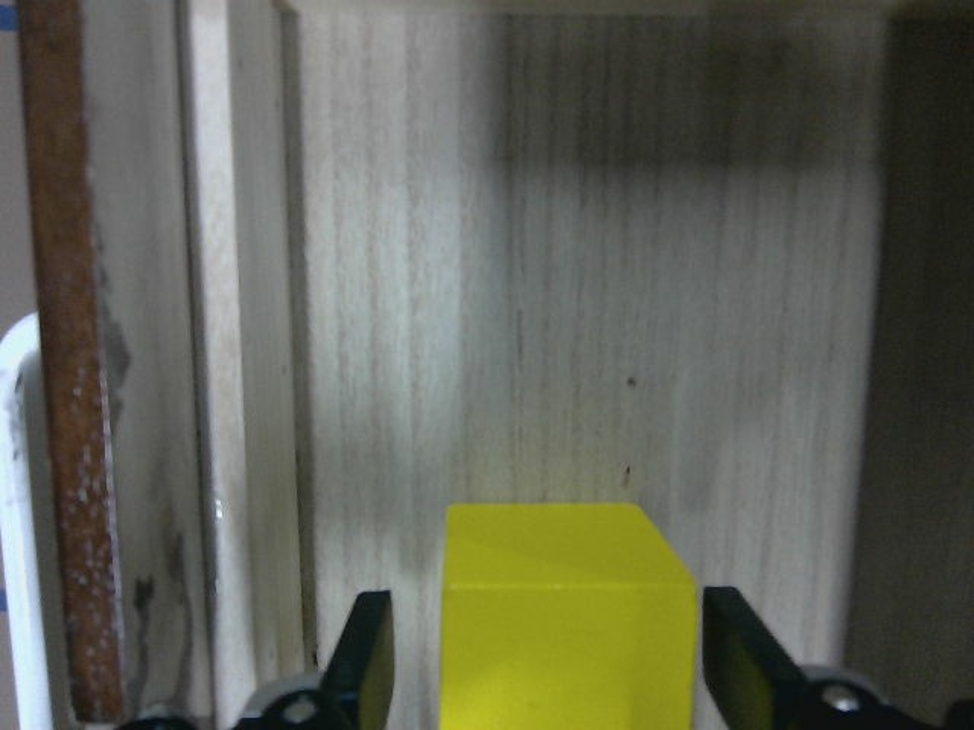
You point straight at the block at pixel (569, 599) after moving 0.3 centimeters to the right and 1.7 centimeters up.
In this image, the depth of the block at pixel (569, 599) is roughly 13.3 centimeters.
